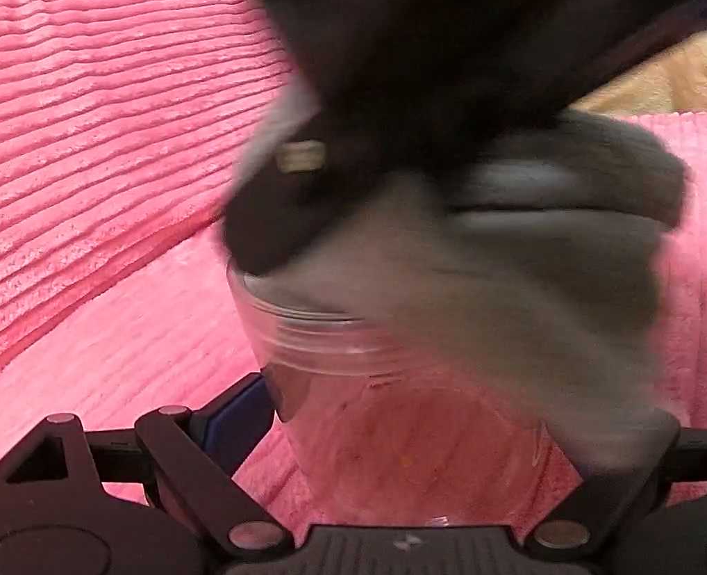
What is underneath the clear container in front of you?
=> A pink ribbed fabric is underneath the clear container.
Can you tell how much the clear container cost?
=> No, I can't tell the price of the clear container from the photo.
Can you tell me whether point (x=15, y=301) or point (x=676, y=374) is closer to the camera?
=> point (x=676, y=374)
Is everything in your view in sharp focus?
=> No, the dark and greyish shapes over the container are blurred, as if by motion.
